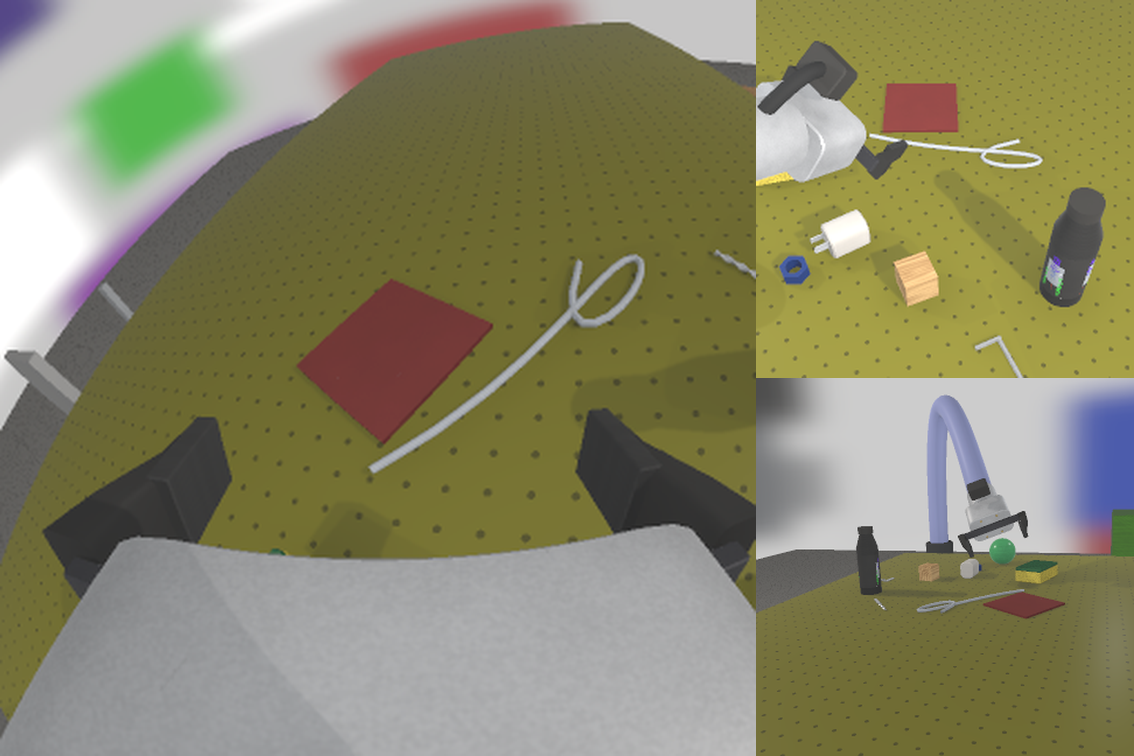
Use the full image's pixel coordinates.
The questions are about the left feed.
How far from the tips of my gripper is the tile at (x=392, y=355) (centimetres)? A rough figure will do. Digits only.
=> 15
